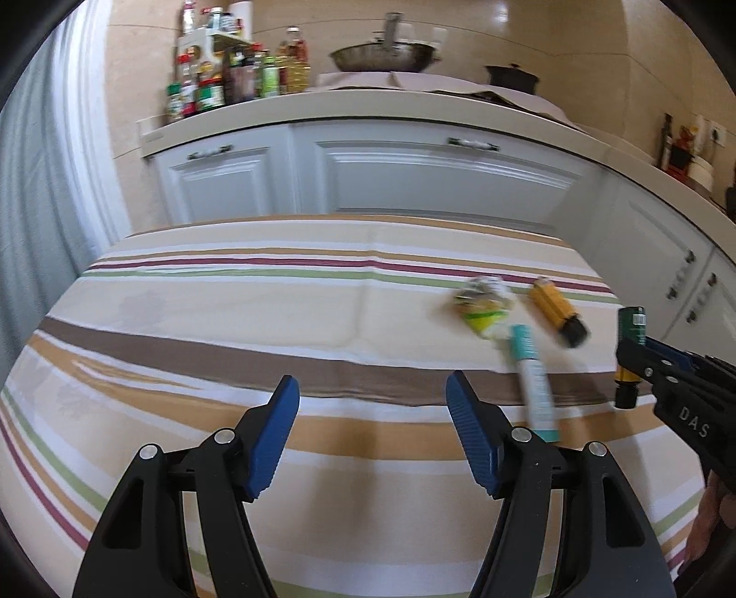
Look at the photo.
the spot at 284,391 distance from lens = 0.103 meters
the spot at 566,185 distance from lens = 0.560 meters
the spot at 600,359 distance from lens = 0.180 meters
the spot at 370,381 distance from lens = 0.173 meters
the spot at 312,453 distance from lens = 0.136 meters
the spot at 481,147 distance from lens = 0.508 meters
